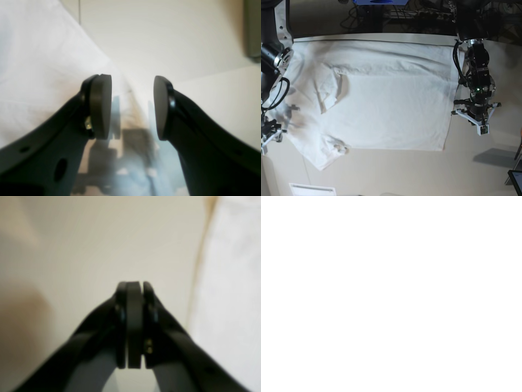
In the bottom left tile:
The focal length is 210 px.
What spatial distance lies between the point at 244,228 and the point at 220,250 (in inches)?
1.41

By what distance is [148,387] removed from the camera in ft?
0.64

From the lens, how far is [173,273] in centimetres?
22.3

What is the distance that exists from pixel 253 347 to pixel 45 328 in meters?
0.22

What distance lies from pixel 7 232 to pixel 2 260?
0.141ft

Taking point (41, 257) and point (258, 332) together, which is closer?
point (258, 332)

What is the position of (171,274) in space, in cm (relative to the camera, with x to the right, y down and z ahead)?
(4.4, -2.1, 22.3)

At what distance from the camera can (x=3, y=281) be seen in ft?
0.89

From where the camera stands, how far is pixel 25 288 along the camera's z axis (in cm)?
26.2

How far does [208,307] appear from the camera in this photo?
20.3cm

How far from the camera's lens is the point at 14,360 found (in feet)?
0.78

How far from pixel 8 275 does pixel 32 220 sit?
0.08 metres

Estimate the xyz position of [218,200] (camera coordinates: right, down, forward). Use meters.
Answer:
(0.100, -0.106, 0.237)

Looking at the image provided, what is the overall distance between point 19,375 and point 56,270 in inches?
5.12

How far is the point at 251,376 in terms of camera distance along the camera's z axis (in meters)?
0.18

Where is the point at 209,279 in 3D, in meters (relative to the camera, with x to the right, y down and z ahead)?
(0.082, -0.014, 0.211)

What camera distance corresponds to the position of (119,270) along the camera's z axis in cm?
24.1

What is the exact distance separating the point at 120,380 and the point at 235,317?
0.13 metres

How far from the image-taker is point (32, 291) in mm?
258

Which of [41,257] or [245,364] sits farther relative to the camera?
[41,257]
